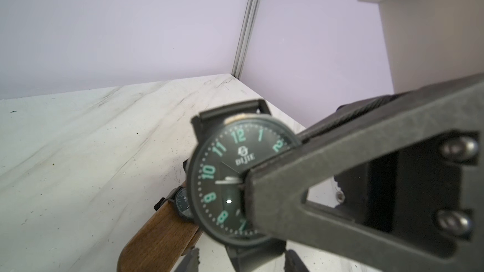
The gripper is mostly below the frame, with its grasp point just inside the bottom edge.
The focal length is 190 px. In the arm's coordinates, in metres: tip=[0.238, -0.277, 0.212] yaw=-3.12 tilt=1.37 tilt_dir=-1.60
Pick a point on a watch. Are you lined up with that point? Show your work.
Watch: at (235, 181)
Spot straight below the gripper: (244, 260)
Error right in the picture ≈ -0.017 m
Error up in the picture ≈ -0.004 m
Picture right, in the arm's axes = (cos(yaw), sin(yaw)) = (cos(-3.12), sin(-3.12)) = (-1.000, -0.022)
Picture up, in the arm's axes = (-sin(yaw), cos(yaw)) = (0.022, -1.000)
Move = error right × picture right + error up × picture up = -0.017 × (-1.000, -0.022) + (-0.004) × (0.022, -1.000) = (0.017, 0.004) m
Goal = tip + move = (0.238, -0.277) + (0.017, 0.004) = (0.255, -0.273) m
Length of the move = √(0.017² + 0.004²) = 0.017 m
Lined up (within 0.02 m)? 0.017 < 0.02, so yes
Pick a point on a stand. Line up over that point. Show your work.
Stand: at (155, 246)
Spot straight below the gripper: (244, 260)
Error right in the picture ≈ -0.063 m
Error up in the picture ≈ 0.050 m
Picture right, in the arm's axes = (cos(yaw), sin(yaw)) = (cos(-3.12), sin(-3.12)) = (-1.000, -0.022)
Picture up, in the arm's axes = (-sin(yaw), cos(yaw)) = (0.022, -1.000)
Move = error right × picture right + error up × picture up = -0.063 × (-1.000, -0.022) + 0.050 × (0.022, -1.000) = (0.064, -0.049) m
Goal = tip + move = (0.238, -0.277) + (0.064, -0.049) = (0.302, -0.326) m
Length of the move = √(0.064² + (-0.049)²) = 0.081 m
Lined up before the move (within 0.02 m)? 0.081 ≥ 0.02, so no
